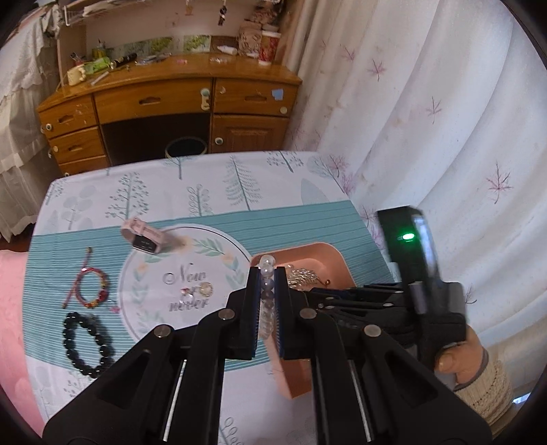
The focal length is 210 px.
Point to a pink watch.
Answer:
(144,236)

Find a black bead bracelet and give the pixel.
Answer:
[86, 342]

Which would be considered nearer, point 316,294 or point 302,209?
point 316,294

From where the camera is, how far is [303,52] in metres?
0.745

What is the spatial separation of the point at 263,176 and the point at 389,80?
0.401 metres

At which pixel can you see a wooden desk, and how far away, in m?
[163,110], 0.665 m

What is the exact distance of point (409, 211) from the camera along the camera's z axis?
121 millimetres

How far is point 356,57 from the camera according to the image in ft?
1.370

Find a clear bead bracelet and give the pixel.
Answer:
(266,300)

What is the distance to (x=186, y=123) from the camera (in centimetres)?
74.9

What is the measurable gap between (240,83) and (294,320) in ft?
2.648

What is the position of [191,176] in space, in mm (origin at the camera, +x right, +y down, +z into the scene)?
(-145, -73, 370)

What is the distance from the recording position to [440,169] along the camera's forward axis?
0.300m

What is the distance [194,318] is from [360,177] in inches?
19.93

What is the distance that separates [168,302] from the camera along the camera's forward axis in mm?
231

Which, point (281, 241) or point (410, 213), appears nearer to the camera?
point (410, 213)

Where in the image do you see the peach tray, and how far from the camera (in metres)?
(336, 265), 0.284 metres

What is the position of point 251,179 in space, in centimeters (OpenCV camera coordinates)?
(-3.2, -6.7, 39.5)

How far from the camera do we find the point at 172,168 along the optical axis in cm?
37.3

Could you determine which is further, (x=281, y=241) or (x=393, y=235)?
(x=281, y=241)

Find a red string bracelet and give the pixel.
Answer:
[90,290]

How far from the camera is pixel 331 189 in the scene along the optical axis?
426mm

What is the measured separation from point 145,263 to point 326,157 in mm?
616
